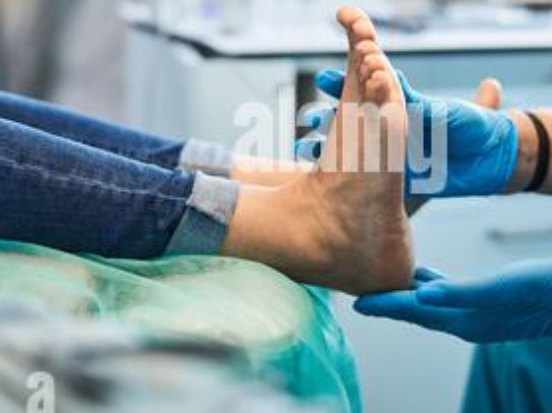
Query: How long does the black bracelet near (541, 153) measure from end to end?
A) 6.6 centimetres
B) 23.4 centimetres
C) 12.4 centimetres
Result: A
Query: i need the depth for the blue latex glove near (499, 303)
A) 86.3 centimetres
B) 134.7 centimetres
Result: B
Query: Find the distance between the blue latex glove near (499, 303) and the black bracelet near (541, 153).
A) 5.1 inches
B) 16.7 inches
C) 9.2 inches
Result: C
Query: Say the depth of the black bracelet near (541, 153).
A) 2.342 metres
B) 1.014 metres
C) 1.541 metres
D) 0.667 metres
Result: C
